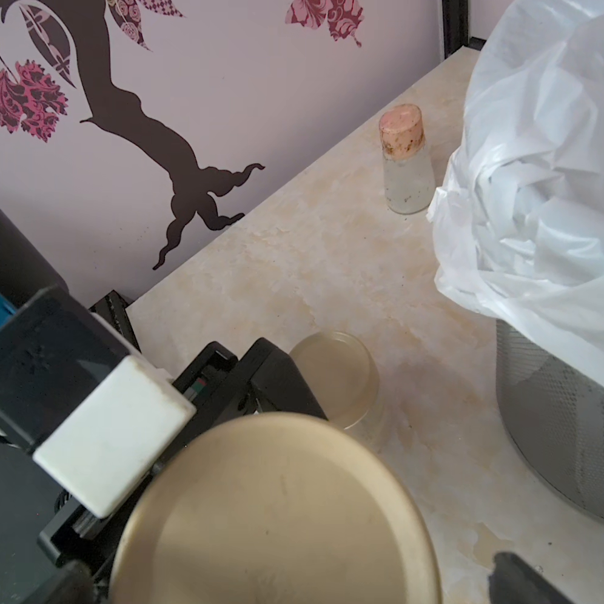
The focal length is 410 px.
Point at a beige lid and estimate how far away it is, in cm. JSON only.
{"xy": [276, 587], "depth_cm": 9.8}
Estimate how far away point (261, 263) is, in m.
0.613
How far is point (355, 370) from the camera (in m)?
0.339
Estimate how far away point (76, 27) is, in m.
0.489
